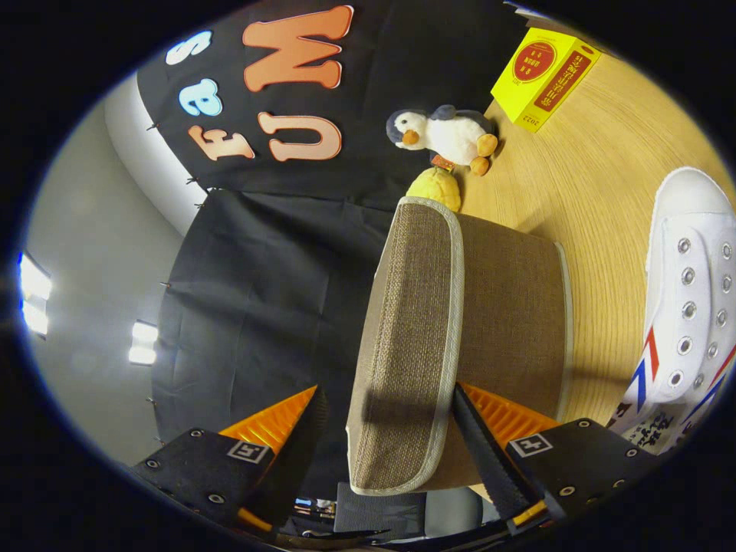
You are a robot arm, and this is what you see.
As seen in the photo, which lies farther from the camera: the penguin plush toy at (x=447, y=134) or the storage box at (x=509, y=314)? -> penguin plush toy
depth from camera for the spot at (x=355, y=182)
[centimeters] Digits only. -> 100.1
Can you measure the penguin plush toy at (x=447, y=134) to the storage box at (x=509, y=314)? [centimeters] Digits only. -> 39.9
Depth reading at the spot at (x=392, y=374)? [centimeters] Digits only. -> 12.1
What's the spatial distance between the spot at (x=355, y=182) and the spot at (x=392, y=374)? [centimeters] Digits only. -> 102.2
